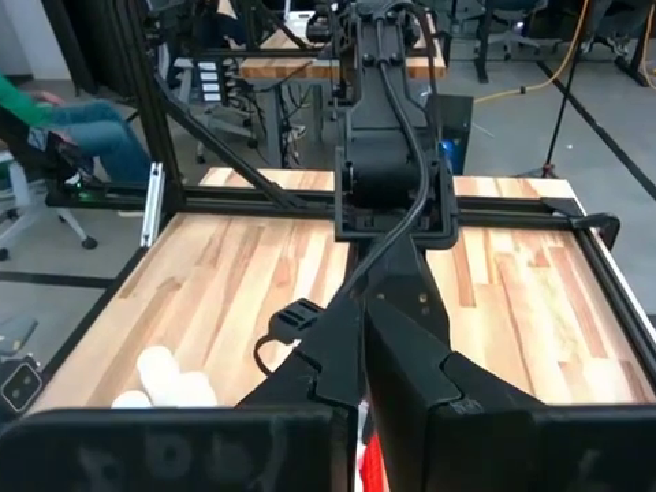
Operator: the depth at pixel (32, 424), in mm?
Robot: roughly 33 millimetres
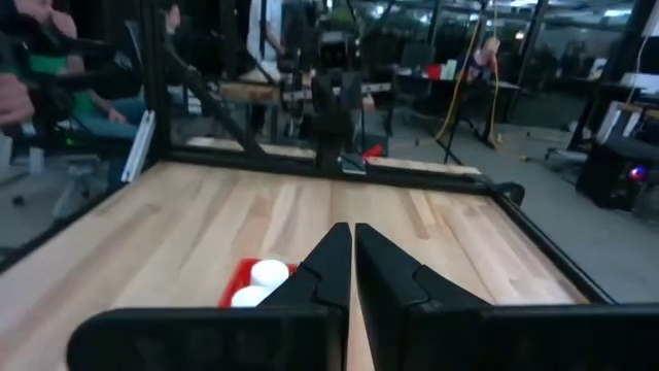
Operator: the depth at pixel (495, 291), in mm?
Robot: roughly 446 millimetres
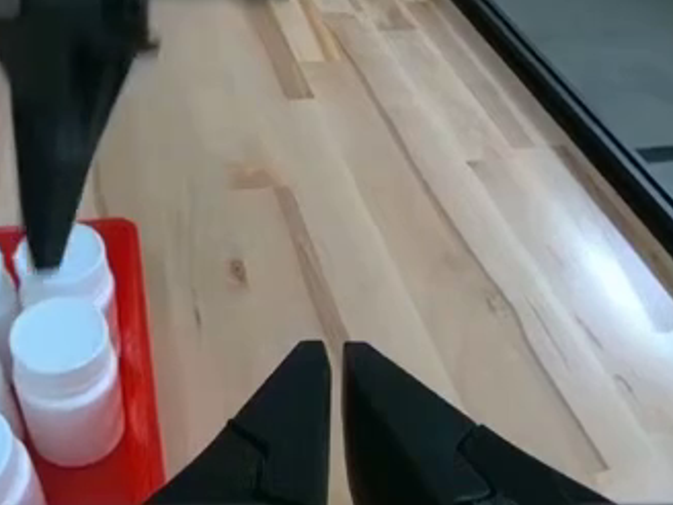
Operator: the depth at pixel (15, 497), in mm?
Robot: roughly 218 millimetres
